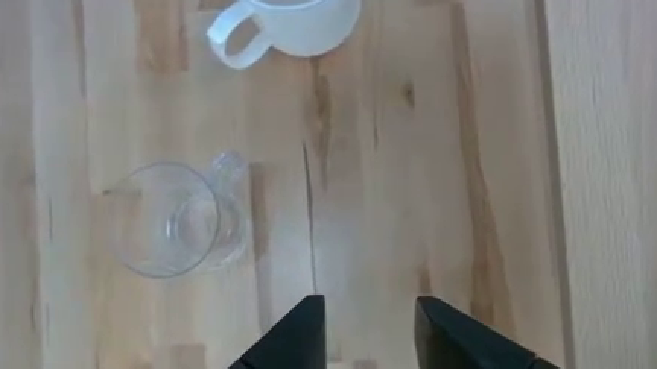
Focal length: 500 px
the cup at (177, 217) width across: 10.7 centimetres
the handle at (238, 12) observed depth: 31.3 centimetres
